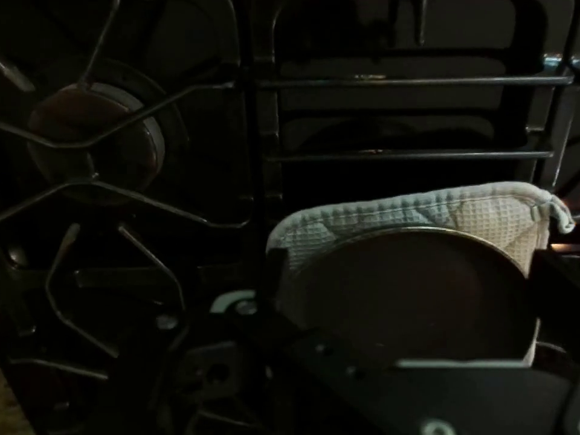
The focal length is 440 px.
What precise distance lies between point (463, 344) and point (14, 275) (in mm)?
371

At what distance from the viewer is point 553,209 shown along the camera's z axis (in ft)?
0.94

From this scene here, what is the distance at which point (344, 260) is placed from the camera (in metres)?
0.31

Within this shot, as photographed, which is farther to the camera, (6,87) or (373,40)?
(6,87)

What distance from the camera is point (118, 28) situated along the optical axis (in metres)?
0.32

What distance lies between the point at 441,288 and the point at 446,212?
2.22 inches

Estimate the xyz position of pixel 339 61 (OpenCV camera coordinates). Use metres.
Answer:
(0.035, -0.110, 0.310)

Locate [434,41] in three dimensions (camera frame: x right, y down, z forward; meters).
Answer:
(0.100, -0.122, 0.301)

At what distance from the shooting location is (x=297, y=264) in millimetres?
322

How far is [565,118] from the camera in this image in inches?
11.63

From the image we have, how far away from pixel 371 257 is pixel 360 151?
7.4 cm

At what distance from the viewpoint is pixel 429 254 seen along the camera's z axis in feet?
0.99

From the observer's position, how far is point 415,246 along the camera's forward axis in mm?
300

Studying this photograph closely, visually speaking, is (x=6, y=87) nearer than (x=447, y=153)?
No

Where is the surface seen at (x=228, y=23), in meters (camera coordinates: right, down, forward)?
(-0.038, -0.122, 0.282)

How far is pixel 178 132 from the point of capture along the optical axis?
343 mm

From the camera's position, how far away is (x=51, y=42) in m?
0.34

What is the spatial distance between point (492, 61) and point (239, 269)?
25.2 centimetres

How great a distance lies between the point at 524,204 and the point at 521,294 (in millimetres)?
62

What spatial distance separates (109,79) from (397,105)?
8.20 inches

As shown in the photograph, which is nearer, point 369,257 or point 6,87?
point 369,257
